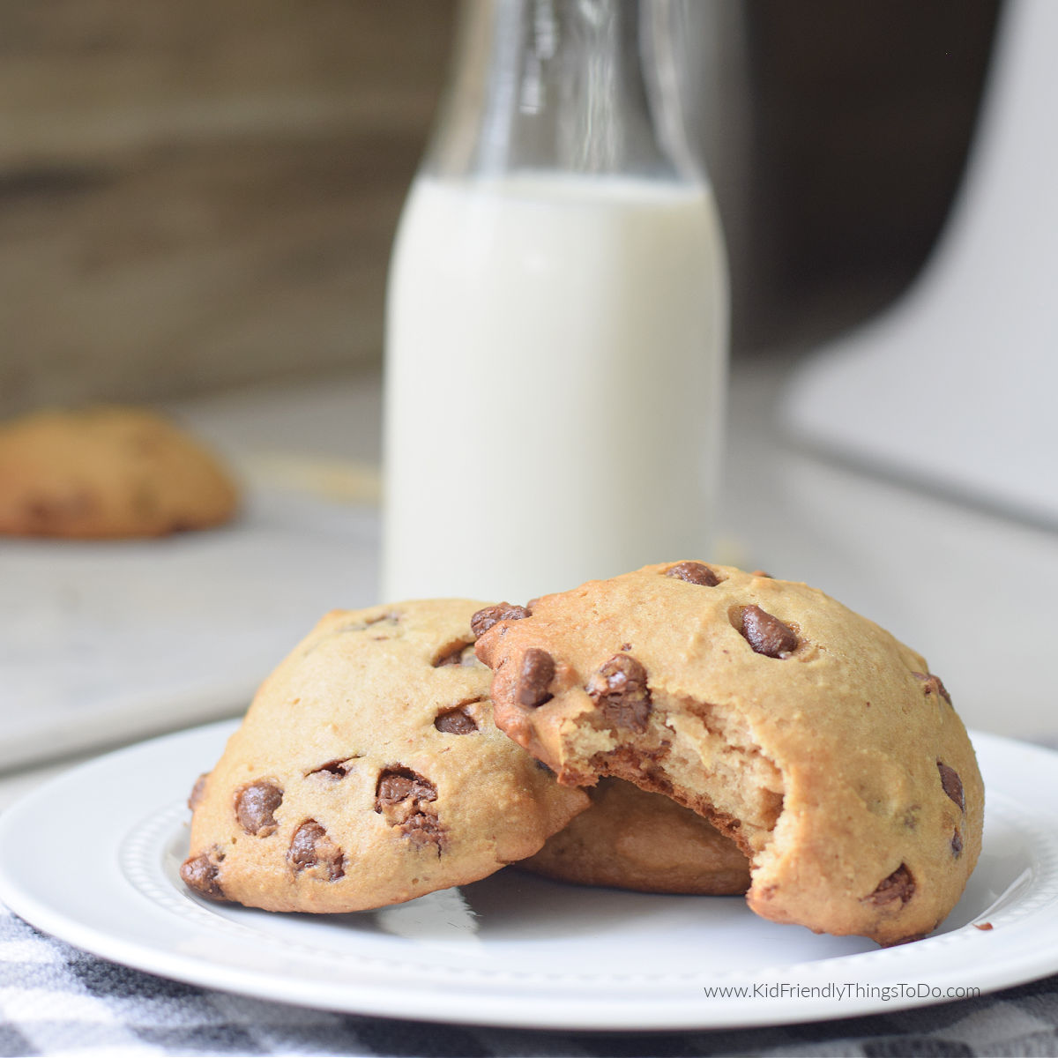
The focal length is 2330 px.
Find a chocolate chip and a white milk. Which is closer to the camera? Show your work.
Chocolate chip: at (622, 693), depth ≈ 30.6 cm
White milk: at (550, 384), depth ≈ 47.0 cm
Comparison: 30.6 < 47.0
Closer to the camera: chocolate chip
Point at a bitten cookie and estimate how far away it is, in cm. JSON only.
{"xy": [756, 735], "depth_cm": 30.1}
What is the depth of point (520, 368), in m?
0.471
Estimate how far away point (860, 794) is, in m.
0.303
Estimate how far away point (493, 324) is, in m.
0.471
